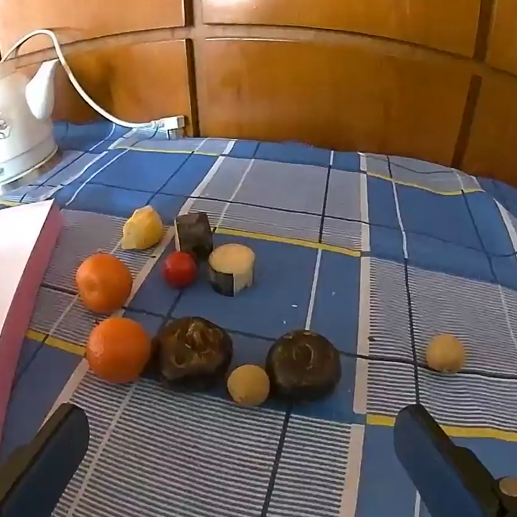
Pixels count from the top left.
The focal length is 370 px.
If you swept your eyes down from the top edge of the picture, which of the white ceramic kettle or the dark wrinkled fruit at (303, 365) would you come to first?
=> the white ceramic kettle
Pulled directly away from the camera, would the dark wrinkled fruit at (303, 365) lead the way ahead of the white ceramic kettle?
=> no
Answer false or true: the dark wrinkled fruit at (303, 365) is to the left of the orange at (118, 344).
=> false
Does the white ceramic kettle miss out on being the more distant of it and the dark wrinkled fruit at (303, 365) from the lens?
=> no
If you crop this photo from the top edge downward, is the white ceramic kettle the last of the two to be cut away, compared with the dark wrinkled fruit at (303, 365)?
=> no
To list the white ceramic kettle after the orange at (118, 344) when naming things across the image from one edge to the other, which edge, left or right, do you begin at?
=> right
